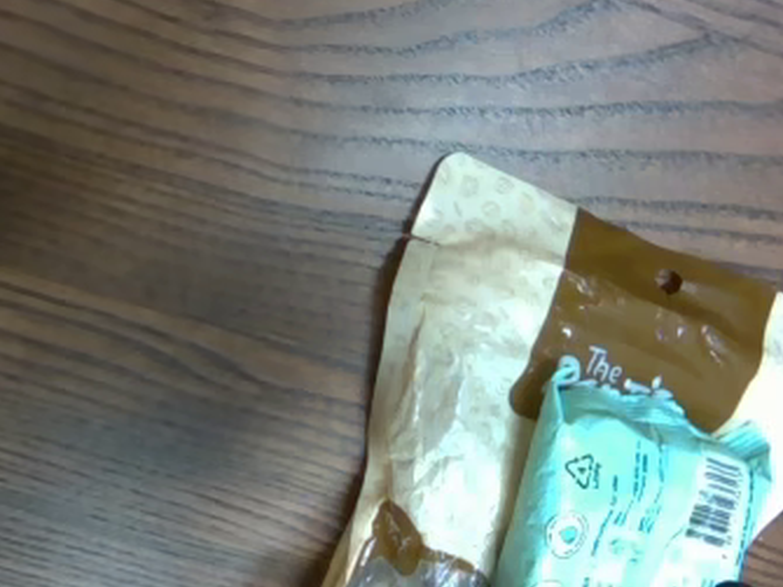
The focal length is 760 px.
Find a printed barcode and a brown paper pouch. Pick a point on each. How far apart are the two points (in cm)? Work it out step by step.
Printed barcode: pixel (718, 496), depth ≈ 21.4 cm
Brown paper pouch: pixel (536, 293), depth ≈ 21.4 cm
Difference in the image plane ≈ 7.8 cm
Depth difference = 21.4 − 21.4 = 0.0 cm
Total distance = √(difference in the image plane² + depth difference²) = √(7.8² + 0.0²) = 7.8 cm
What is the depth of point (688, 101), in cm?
21.8
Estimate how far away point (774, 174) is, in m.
0.224
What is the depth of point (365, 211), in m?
0.224
